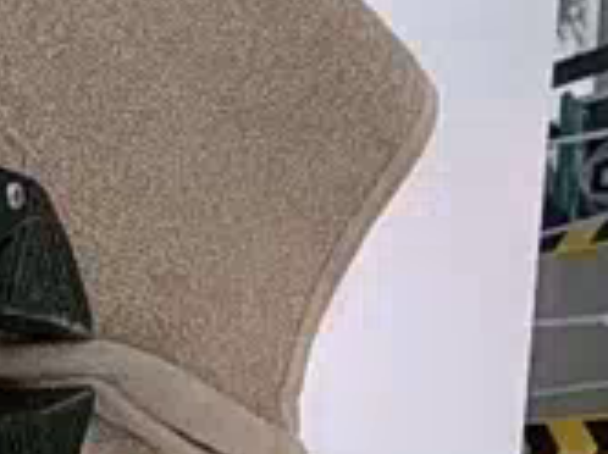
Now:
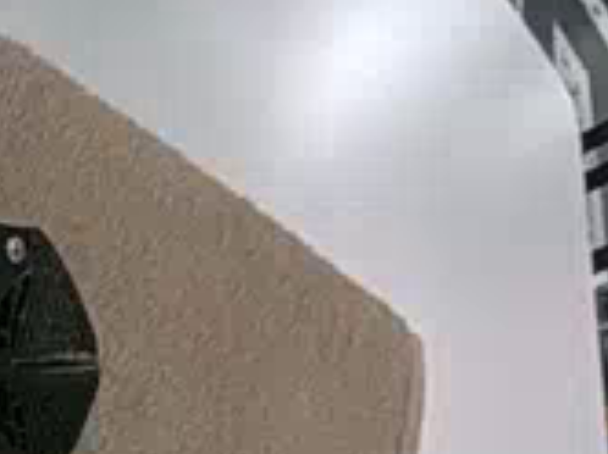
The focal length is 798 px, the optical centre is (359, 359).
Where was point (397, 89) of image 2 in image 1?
out of view
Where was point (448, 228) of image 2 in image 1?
out of view
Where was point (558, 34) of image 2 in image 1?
out of view
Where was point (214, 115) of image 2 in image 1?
out of view
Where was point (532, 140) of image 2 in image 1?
out of view
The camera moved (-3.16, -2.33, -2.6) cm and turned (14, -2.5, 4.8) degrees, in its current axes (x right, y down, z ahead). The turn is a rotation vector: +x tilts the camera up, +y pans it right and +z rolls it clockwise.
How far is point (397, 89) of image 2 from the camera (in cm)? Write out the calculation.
Match in image 1: out of view, so can't triangulate
Estimated depth ≈ 45.5 cm
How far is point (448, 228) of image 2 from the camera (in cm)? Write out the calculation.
Match in image 1: out of view, so can't triangulate
Estimated depth ≈ 44.8 cm
